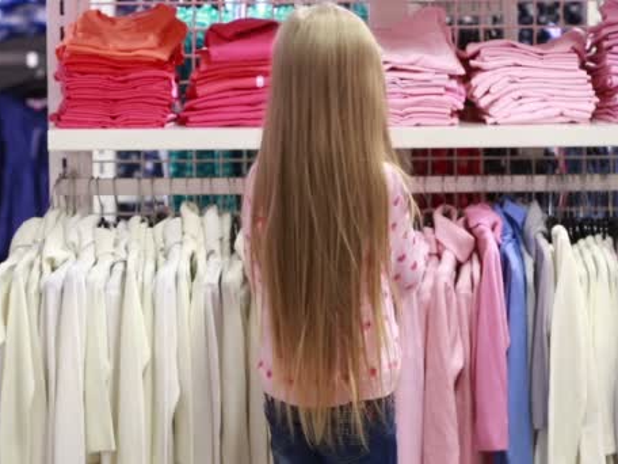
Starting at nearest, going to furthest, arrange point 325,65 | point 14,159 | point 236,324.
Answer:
1. point 325,65
2. point 236,324
3. point 14,159

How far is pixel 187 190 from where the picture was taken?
122 inches

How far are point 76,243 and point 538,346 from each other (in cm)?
113

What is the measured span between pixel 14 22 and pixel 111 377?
3.38 metres

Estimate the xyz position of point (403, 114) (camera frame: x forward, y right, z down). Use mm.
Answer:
(2909, 234, -291)

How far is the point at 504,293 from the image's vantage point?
2754 millimetres

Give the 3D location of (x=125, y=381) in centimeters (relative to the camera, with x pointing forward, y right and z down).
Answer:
(263, -41, 34)

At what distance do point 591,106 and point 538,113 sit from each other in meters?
0.14

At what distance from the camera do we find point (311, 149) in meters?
2.19

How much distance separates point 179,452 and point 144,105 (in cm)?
86

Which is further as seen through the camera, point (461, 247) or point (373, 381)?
point (461, 247)

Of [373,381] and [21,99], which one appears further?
[21,99]

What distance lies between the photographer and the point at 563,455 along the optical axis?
8.93 ft

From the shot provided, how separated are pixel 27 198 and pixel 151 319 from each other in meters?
3.12

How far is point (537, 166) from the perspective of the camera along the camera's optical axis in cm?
354

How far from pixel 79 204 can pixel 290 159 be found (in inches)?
46.2

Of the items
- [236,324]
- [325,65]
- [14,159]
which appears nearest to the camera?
[325,65]

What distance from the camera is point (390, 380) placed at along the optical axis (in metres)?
2.33

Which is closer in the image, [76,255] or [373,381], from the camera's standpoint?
[373,381]

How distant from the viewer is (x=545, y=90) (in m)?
2.96

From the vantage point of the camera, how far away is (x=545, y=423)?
109 inches

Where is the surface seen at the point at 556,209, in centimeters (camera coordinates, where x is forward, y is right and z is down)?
(330, 70, -6)

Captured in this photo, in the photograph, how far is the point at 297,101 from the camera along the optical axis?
7.15 feet
